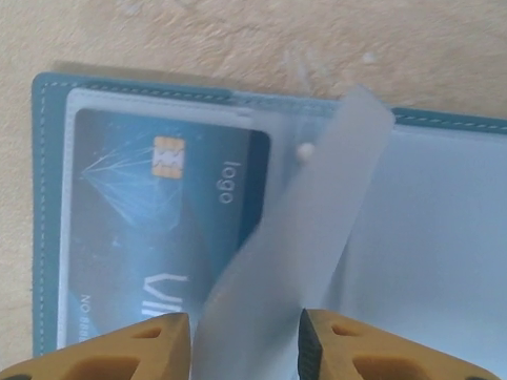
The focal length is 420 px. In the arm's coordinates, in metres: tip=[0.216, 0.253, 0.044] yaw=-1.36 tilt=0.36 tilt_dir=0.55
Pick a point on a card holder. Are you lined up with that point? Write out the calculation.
Card holder: pixel (465, 241)
Spot straight below the gripper: (255, 301)
Gap right in the picture ≈ 0.056 m
Gap up in the picture ≈ 0.016 m
Picture right, in the arm's axes = (cos(yaw), sin(yaw)) = (cos(-1.36), sin(-1.36)) = (0.209, -0.978)
Picture up, in the arm's axes = (-sin(yaw), cos(yaw)) = (0.978, 0.209)
Move = gap right × picture right + gap up × picture up = 0.056 × (0.209, -0.978) + 0.016 × (0.978, 0.209) = (0.027, -0.051) m
Goal = tip + move = (0.216, 0.253) + (0.027, -0.051) = (0.243, 0.202) m
Length of the move = √(0.027² + (-0.051)²) = 0.058 m
Lined up (within 0.02 m)? 0.058 ≥ 0.02, so no
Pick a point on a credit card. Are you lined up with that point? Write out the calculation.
Credit card: pixel (166, 191)
Spot straight below the gripper: (255, 301)
Gap right in the picture ≈ -0.027 m
Gap up in the picture ≈ 0.028 m
Picture right, in the arm's axes = (cos(yaw), sin(yaw)) = (cos(-1.36), sin(-1.36)) = (0.209, -0.978)
Picture up, in the arm's axes = (-sin(yaw), cos(yaw)) = (0.978, 0.209)
Move = gap right × picture right + gap up × picture up = -0.027 × (0.209, -0.978) + 0.028 × (0.978, 0.209) = (0.022, 0.032) m
Goal = tip + move = (0.216, 0.253) + (0.022, 0.032) = (0.238, 0.285) m
Length of the move = √(0.022² + 0.032²) = 0.039 m
Lined up (within 0.02 m)? 0.039 ≥ 0.02, so no
